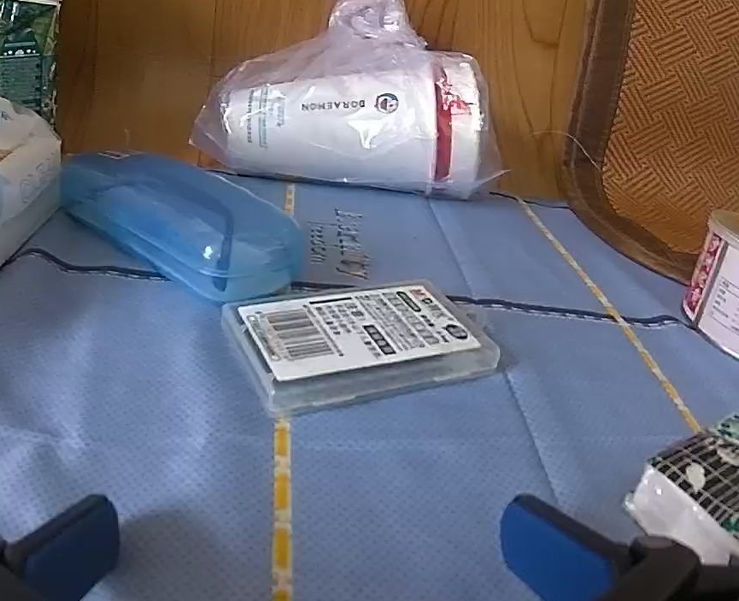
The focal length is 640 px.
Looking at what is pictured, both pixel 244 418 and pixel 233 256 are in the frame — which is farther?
pixel 233 256

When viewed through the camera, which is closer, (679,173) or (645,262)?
(645,262)

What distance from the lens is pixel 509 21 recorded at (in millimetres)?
467

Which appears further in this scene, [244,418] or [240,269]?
[240,269]

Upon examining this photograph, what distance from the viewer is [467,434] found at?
0.665ft

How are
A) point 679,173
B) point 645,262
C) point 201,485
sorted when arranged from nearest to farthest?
point 201,485, point 645,262, point 679,173

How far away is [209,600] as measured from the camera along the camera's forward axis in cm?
13.3

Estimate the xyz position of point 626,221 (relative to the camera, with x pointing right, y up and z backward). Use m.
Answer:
(0.188, 0.059, -0.436)

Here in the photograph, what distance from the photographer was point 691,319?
1.004 feet

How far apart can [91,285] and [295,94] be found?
19.2 cm

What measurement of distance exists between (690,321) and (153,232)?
268 mm

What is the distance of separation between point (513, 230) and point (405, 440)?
21.9 cm

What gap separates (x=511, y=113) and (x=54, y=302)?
38.8cm

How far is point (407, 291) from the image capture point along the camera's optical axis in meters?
0.26

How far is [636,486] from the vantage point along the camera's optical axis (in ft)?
0.63

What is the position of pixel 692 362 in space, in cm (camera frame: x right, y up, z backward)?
(15.3, -2.6, -27.2)

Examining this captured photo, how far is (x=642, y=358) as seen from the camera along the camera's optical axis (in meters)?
0.27

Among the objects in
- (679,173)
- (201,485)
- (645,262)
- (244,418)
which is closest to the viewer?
(201,485)

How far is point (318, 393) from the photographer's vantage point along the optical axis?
0.663ft

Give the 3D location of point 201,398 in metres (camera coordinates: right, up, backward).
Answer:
(-0.054, -0.031, -0.196)

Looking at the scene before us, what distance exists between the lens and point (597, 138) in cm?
47.1

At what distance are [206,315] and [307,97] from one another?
0.19 meters

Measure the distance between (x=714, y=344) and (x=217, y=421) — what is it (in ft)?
0.81
